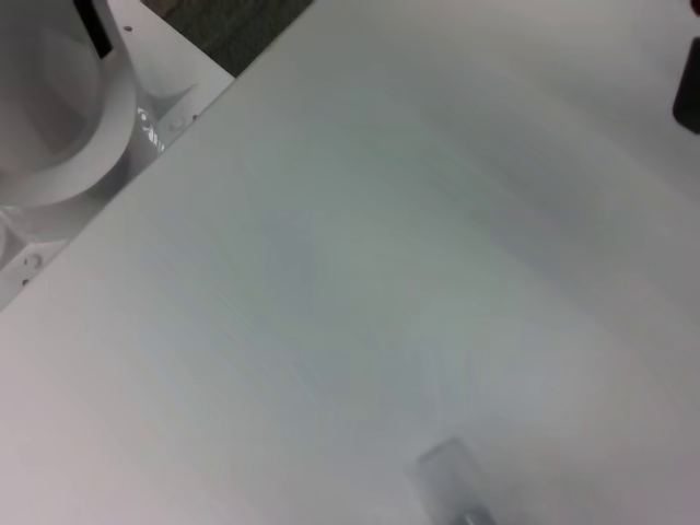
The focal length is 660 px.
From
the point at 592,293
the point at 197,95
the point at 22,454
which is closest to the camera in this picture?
the point at 22,454

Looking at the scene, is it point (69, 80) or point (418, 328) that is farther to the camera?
point (69, 80)

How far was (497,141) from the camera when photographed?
9.33 inches

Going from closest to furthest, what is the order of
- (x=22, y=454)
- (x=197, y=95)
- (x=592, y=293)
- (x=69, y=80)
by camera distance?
1. (x=22, y=454)
2. (x=592, y=293)
3. (x=69, y=80)
4. (x=197, y=95)

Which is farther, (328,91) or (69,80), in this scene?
(69,80)

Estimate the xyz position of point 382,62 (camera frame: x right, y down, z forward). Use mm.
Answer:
(9, -73, 240)

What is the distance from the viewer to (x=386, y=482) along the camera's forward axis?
8.01 inches

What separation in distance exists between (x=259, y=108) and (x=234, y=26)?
35.28 inches

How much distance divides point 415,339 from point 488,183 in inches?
2.44

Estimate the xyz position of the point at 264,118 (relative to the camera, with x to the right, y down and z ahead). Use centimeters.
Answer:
(-3.2, -5.0, 23.0)

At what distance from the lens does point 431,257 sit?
223mm

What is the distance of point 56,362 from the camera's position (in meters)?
0.202

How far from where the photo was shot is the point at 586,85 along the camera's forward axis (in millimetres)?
246

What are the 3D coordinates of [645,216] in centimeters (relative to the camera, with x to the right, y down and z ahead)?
(10.1, -1.7, 23.5)

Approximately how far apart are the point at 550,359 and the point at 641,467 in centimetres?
4.3

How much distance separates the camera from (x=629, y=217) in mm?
234

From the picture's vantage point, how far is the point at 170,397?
20.3cm

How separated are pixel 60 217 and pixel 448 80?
534 mm

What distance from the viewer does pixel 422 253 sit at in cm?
22.3

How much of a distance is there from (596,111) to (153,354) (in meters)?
0.176

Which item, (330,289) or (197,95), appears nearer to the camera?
(330,289)

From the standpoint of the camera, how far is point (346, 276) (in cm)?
21.9
